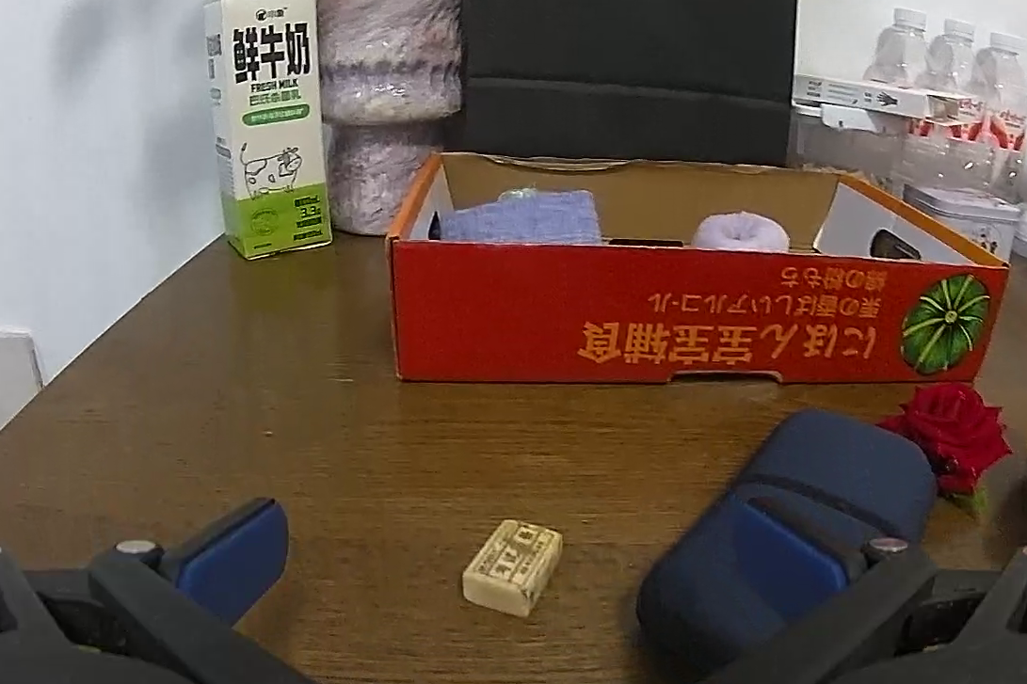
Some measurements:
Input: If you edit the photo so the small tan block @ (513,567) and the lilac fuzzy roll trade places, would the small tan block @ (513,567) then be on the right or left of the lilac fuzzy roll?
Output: right
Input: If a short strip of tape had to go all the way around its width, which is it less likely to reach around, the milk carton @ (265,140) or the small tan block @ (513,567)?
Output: the milk carton
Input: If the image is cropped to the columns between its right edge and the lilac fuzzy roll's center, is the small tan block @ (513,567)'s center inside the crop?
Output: no
